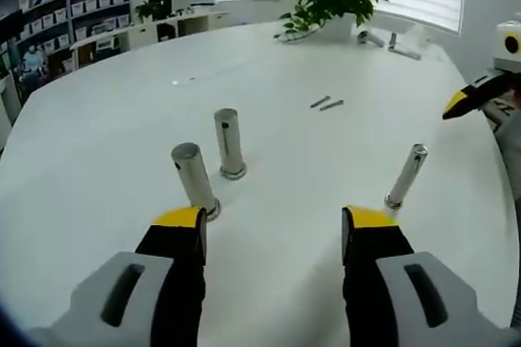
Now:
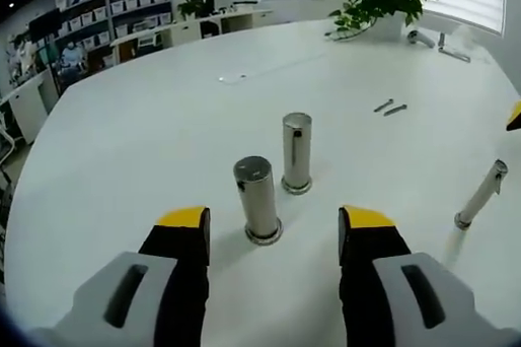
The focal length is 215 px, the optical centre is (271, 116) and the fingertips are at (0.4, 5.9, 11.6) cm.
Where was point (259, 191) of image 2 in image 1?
[190, 170]
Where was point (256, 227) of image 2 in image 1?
[196, 205]
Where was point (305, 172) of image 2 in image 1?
[238, 160]
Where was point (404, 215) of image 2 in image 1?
[333, 197]
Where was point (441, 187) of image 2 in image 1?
[372, 172]
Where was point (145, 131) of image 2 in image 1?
[105, 132]
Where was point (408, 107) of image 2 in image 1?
[346, 102]
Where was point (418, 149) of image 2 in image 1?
[351, 140]
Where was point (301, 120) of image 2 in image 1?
[228, 113]
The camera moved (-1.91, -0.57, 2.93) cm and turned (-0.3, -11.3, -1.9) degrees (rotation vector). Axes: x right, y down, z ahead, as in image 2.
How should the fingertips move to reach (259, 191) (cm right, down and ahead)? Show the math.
Same point in image 1: (190, 170)
Lens distortion: small
Without the rotation = (190, 170) rotated by (0.3, 11.3, 1.9) degrees = (234, 164)
Parallax in y = 164 - 191 = -27 px
Pixels from centre = 164 - 116 = 48 px
Depth = (focal length * move down - pixels from centre * move ahead) / parallax = (215 * (-0.57) - 48 * 2.93) / (-27) = (-122.55 - 140.64) / (-27) = -263.19 / (-27) = 9.7 cm
Right of the camera ~ -0.6 cm
Down from the camera ~ 3.6 cm
From the fingertips = (right, down, depth) - fingertips = (-0.6, 3.6, 9.7) - (0.4, 5.9, 11.6) = (-1.0, -2.3, -1.9) cm
Is that point where the fingertips would close? no
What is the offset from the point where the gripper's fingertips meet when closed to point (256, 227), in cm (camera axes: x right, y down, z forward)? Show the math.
Same point in image 1: (196, 205)
Lens distortion: large, but it has little effect on this depth
Without the rotation = (196, 205) rotated by (0.3, 11.3, 1.9) degrees = (238, 198)
Parallax in y = 198 - 227 = -29 px
Pixels from centre = 198 - 116 = 82 px
Depth = (focal length * move down - pixels from centre * move ahead) / parallax = (215 * (-0.57) - 82 * 2.93) / (-29) = (-122.55 - 240.26) / (-29) = -362.81 / (-29) = 12.5 cm
Right of the camera ~ -1.0 cm
Down from the camera ~ 7.2 cm
From the fingertips = (right, down, depth) - fingertips = (-1.0, 7.2, 12.5) - (0.4, 5.9, 11.6) = (-1.4, 1.3, 0.9) cm
Is that point where the fingertips would close? maybe
